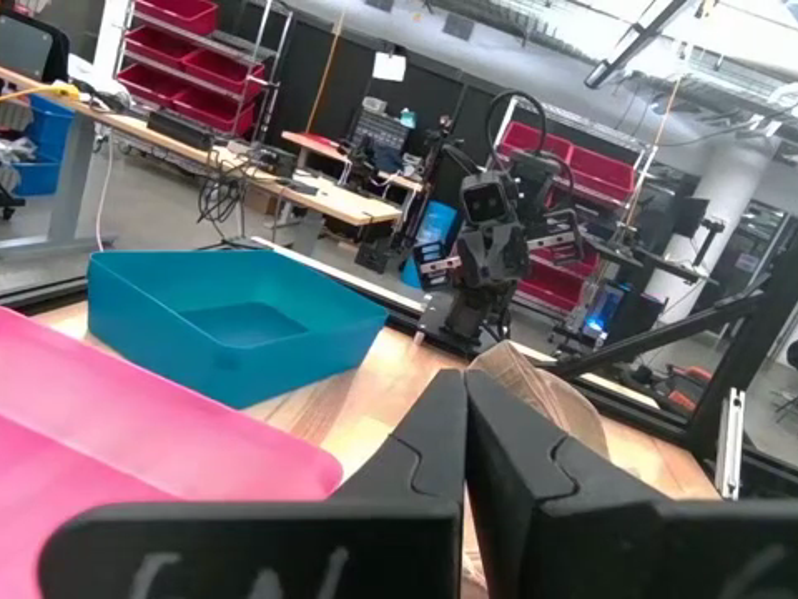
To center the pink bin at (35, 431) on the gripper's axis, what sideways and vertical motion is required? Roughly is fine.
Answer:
For a straight-on approach to the pink bin at (35, 431), shift the end effector 26 cm to the left and 14 cm down.
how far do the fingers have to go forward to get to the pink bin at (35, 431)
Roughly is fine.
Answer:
The fingertips would come level with the pink bin at (35, 431) after a forward move of 20 cm.
